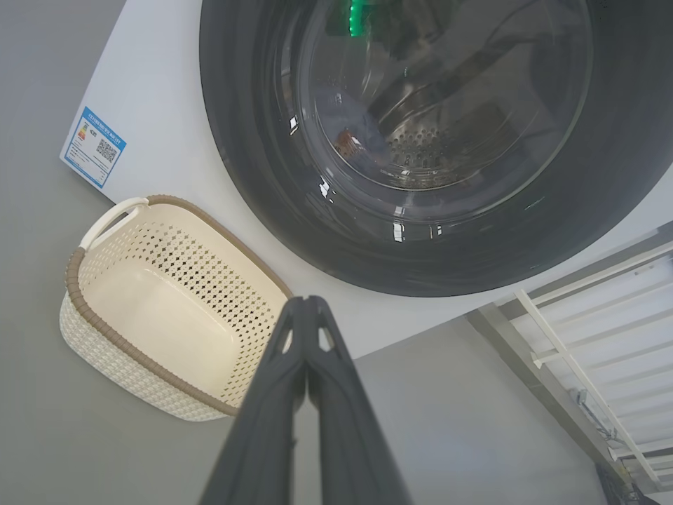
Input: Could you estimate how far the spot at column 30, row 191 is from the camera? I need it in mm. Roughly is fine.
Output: ~427 mm
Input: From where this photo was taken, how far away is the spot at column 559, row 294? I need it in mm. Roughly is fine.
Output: ~1477 mm
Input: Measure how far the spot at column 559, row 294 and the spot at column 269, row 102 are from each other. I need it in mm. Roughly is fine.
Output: ~1532 mm
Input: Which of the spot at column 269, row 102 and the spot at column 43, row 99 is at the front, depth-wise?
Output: the spot at column 269, row 102
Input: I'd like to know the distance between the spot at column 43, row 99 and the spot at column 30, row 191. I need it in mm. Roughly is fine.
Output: ~188 mm
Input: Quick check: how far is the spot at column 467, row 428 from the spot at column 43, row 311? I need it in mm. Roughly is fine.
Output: ~1028 mm
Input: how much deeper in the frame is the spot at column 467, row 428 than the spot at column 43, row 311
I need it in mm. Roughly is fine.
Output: ~613 mm
